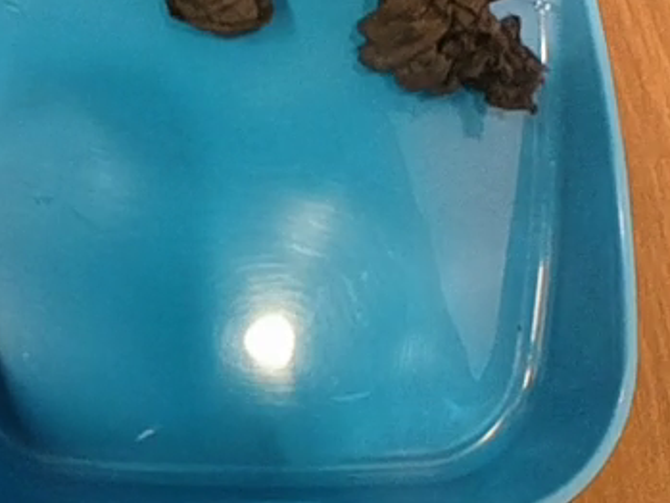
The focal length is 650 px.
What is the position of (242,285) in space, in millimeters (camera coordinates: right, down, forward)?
(-15, 5, 103)

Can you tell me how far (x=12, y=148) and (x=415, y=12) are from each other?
6.9cm

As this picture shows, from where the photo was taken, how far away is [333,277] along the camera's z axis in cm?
10.6

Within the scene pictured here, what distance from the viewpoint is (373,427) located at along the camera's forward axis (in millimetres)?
105

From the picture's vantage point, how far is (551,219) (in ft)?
0.38

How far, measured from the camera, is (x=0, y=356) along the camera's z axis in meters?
0.09

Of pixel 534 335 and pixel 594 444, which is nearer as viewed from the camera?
pixel 594 444

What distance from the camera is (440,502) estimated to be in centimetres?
9.0

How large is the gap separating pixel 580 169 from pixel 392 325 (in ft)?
0.14

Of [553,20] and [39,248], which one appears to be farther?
[553,20]

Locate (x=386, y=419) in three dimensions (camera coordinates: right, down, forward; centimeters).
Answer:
(0.9, 2.8, 10.6)

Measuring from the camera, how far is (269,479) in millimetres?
99

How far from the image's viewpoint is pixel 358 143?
0.11 metres

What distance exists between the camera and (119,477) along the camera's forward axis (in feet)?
0.31

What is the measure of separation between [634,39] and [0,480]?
0.15 metres

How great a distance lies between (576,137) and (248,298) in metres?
0.07

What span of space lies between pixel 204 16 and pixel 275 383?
6.0 cm

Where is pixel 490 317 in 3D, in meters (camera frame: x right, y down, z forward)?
(0.027, 0.011, 0.112)

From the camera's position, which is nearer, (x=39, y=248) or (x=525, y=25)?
(x=39, y=248)

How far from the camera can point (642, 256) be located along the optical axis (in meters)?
0.13
